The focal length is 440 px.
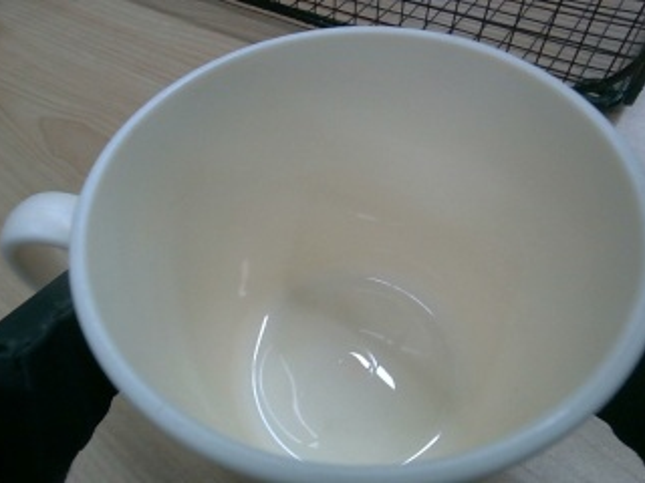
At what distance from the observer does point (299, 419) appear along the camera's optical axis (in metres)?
0.116

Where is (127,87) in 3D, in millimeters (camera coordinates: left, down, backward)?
(106, -84, -234)

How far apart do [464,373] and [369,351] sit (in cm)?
2.7

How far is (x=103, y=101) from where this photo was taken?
228mm

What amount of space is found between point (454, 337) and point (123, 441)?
0.104 metres

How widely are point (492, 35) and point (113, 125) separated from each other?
7.89 inches

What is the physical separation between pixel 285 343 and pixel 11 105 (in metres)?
0.218

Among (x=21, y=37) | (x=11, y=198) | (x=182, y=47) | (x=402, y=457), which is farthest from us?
(x=21, y=37)

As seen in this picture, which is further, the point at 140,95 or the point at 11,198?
the point at 140,95

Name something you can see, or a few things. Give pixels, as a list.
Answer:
- handle (37, 230)
- mug (369, 250)

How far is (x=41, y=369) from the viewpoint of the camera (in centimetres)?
5.8

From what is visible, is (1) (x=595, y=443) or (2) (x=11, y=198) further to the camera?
(2) (x=11, y=198)

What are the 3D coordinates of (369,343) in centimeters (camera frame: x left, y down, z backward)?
(-1.4, 3.0, -13.0)

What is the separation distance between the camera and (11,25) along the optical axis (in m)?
0.285

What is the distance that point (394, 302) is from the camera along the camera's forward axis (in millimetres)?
137

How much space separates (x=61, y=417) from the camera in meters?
0.063

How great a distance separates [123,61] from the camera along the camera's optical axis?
248mm

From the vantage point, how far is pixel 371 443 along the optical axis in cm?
11.0
